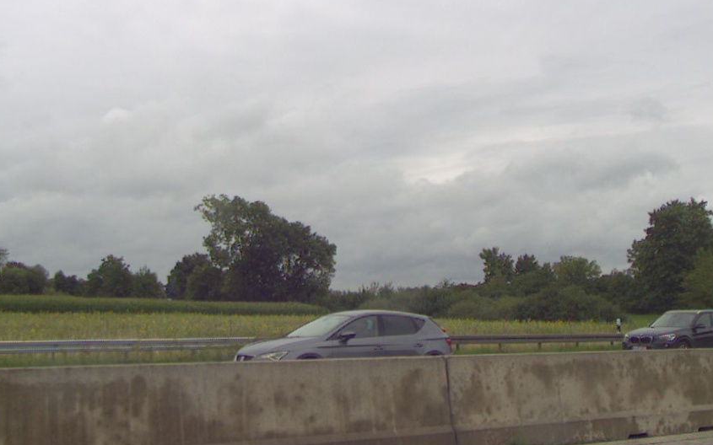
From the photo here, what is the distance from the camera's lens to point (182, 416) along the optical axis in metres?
6.16

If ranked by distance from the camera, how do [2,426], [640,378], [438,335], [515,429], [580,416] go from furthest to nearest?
1. [438,335]
2. [640,378]
3. [580,416]
4. [515,429]
5. [2,426]

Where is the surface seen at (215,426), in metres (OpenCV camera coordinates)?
(-1.10, 1.52, 6.29)

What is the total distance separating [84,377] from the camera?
5.86m

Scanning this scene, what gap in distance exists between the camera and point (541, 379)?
829cm

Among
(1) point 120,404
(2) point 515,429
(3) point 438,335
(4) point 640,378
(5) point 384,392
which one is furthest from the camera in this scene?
(3) point 438,335

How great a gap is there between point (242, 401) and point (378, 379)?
52.9 inches

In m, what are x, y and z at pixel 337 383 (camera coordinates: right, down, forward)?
(-0.17, 1.31, 6.96)

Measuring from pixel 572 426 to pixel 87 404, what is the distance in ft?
15.9

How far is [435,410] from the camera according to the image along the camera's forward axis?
24.5 ft

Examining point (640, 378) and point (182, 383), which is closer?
point (182, 383)

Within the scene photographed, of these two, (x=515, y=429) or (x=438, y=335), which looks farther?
(x=438, y=335)

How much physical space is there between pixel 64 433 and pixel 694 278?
82825mm

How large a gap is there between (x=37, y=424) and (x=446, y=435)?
3.58m

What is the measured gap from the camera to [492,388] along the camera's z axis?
792 centimetres

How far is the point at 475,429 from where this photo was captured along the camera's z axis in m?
7.62

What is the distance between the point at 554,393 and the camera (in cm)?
839

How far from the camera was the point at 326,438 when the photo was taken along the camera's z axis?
22.2 feet

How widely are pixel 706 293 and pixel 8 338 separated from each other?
3160 inches

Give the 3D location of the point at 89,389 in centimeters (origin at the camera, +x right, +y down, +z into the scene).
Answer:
(-193, 116, 584)

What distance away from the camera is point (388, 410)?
23.6 feet

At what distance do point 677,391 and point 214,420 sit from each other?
5.61 meters

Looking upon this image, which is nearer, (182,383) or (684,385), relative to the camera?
(182,383)
